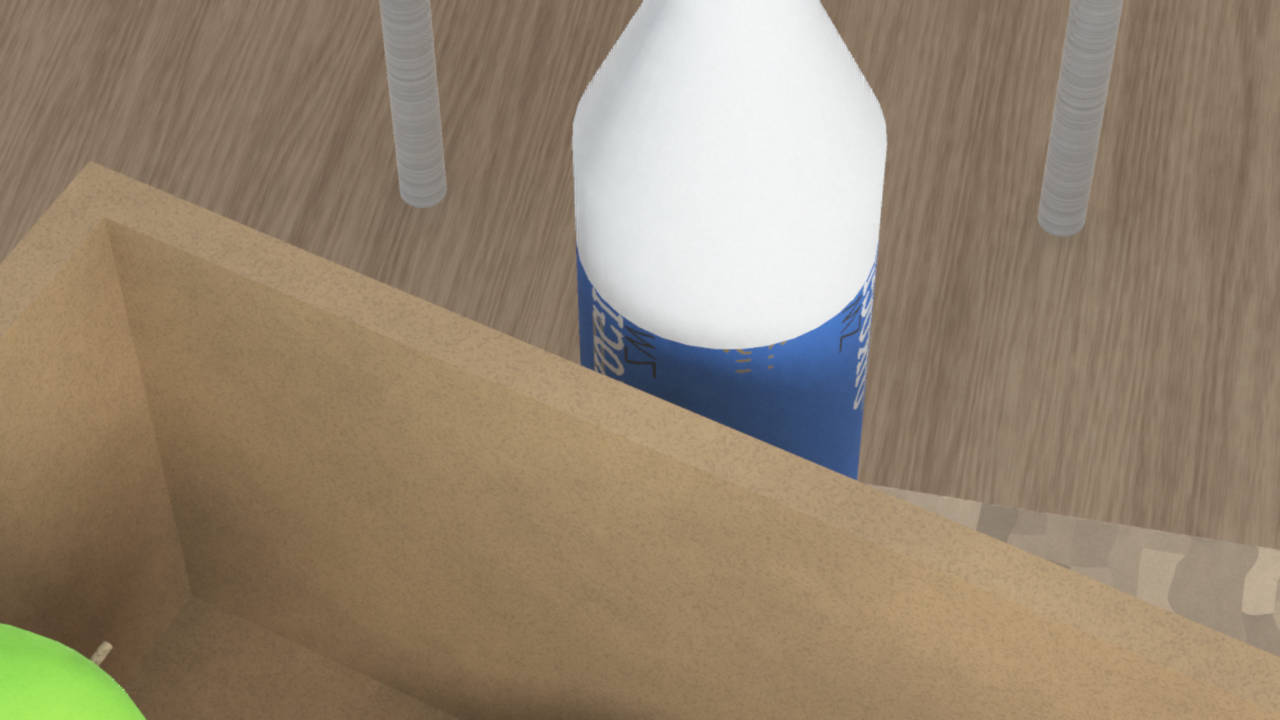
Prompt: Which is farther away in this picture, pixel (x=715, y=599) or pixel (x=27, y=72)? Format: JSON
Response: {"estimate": "pixel (x=27, y=72)"}

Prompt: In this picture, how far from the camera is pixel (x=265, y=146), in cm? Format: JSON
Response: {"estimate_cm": 176.4}

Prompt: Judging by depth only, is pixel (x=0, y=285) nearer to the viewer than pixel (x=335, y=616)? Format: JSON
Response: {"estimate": true}

